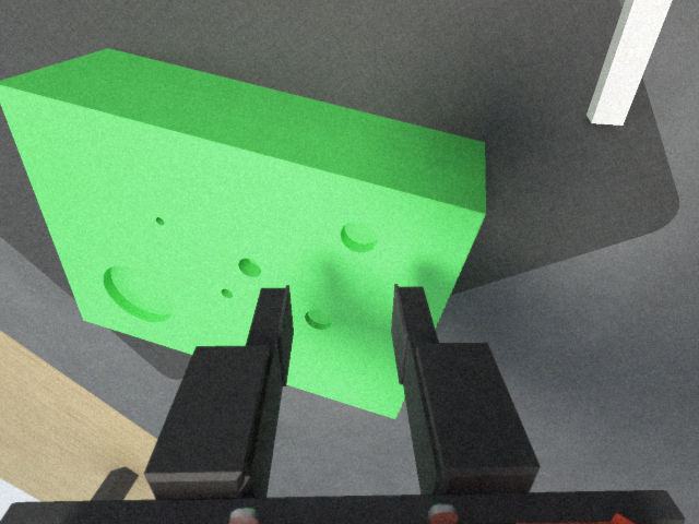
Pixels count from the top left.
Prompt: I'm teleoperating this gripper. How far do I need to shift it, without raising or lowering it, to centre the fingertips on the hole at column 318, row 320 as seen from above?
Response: 5.4 centimetres

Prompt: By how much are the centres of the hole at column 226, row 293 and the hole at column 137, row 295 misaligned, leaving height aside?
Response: 5.6 centimetres

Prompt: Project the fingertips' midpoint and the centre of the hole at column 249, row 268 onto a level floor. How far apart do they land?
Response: 5.9 centimetres

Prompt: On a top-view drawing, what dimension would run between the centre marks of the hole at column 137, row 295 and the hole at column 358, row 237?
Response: 13.3 centimetres

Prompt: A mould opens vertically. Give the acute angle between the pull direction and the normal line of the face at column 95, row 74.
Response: 90°

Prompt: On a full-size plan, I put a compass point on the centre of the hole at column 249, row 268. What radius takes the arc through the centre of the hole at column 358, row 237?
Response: 5.6 centimetres

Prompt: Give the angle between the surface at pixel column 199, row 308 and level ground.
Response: 0°

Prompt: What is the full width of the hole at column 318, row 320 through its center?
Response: 1.3 centimetres

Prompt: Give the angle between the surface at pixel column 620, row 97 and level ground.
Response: 0°

